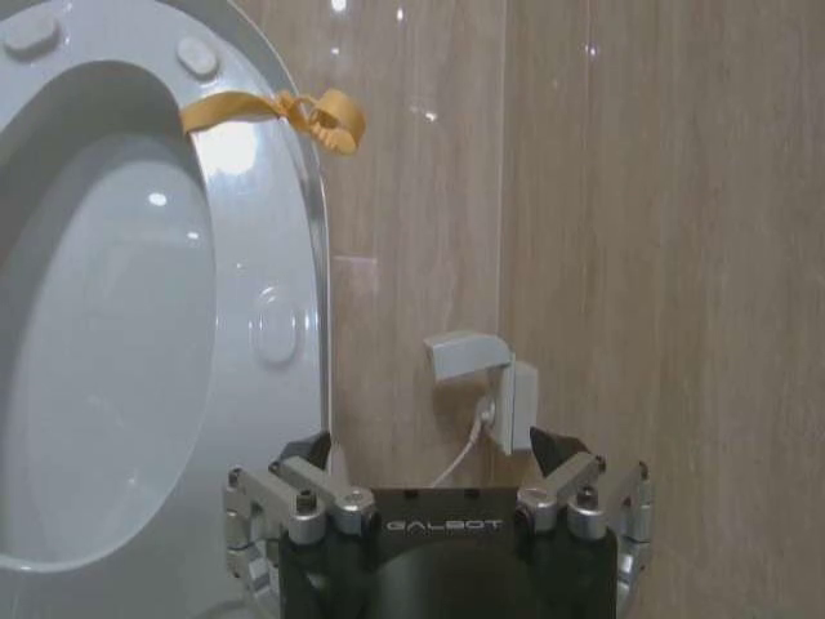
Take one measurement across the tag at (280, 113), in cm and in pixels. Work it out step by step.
True size ≈ 14.6 cm
Endpoints: (194, 102), (365, 125)
Size in pixels = √((365 − 194)² + (125 − 102)²) = 173 px
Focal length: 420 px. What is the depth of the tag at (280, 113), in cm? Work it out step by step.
Depth = focal length × true size ÷ size in pixels = 420 × 14.6 ÷ 173 = 35.4 cm
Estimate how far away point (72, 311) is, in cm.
37.0
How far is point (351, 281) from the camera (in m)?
0.67
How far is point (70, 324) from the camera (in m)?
0.37
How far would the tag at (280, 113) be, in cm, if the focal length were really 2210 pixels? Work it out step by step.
Depth = focal length × true size ÷ size in pixels = 2210 × 14.6 ÷ 173 = 186.5 cm
